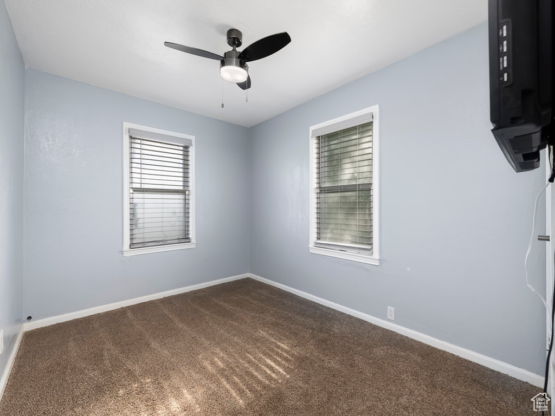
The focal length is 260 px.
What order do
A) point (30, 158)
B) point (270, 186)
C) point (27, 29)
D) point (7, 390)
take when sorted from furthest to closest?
point (270, 186), point (30, 158), point (27, 29), point (7, 390)

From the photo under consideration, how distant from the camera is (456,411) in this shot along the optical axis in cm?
157

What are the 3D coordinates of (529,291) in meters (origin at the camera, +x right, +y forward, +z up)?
(1.75, 1.83, -0.58)

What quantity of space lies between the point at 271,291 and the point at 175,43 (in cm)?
314

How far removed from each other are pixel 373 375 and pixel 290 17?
2.71 metres

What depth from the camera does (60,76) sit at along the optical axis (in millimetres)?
2789

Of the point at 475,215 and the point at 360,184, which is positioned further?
the point at 360,184

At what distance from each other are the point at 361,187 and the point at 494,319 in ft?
5.16

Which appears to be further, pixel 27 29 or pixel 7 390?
pixel 27 29

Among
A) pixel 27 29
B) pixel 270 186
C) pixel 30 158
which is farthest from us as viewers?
pixel 270 186

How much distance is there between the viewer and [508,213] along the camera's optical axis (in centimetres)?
191

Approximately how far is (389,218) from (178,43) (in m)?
2.51

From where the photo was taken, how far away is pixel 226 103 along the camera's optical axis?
11.5ft

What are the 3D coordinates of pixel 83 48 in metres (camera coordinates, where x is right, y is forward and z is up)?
(-1.70, 2.32, 1.40)

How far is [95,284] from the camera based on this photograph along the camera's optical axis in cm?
303

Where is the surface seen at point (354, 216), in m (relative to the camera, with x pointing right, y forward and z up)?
(0.88, 3.00, -0.10)

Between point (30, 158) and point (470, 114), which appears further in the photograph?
point (30, 158)

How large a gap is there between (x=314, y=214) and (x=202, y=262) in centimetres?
185

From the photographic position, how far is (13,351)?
7.04 feet

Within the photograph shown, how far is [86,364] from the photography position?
6.77 feet

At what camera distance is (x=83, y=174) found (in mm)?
2943

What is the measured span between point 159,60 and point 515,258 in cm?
339

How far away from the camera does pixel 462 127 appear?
2.12m
